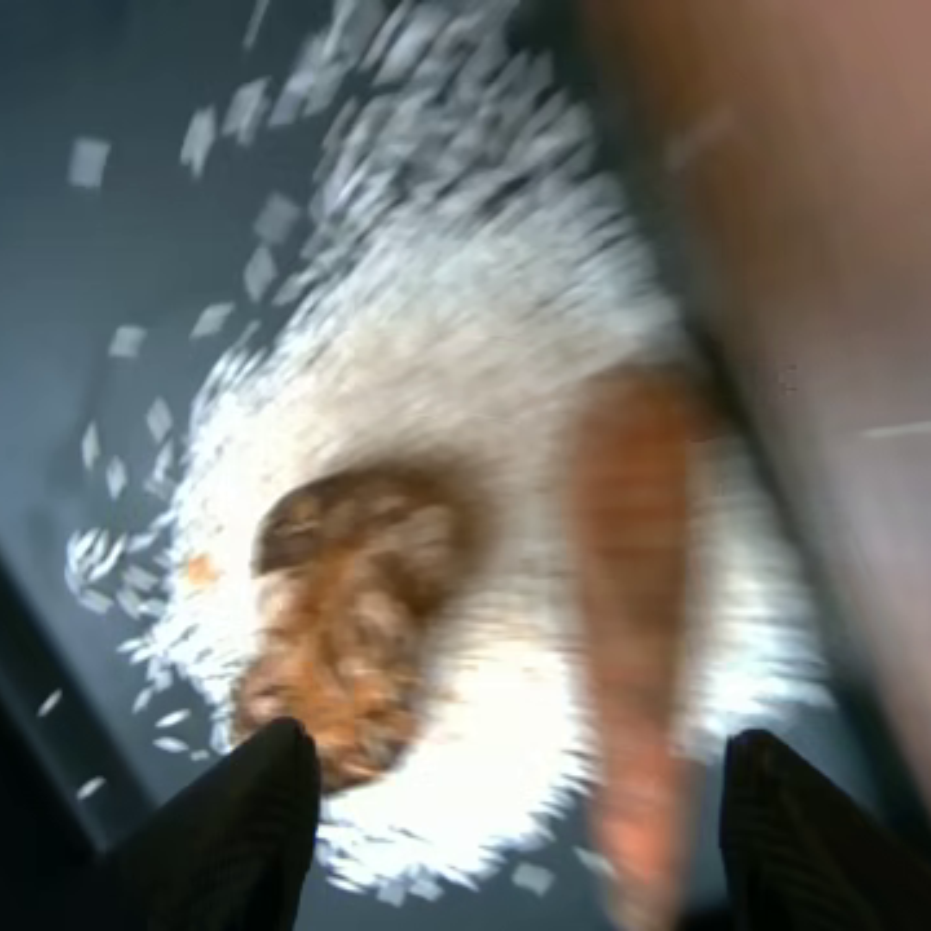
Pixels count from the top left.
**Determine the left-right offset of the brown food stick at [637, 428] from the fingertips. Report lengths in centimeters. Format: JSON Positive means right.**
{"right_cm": 2}

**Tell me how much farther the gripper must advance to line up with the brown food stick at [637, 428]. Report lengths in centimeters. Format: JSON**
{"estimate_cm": 5}

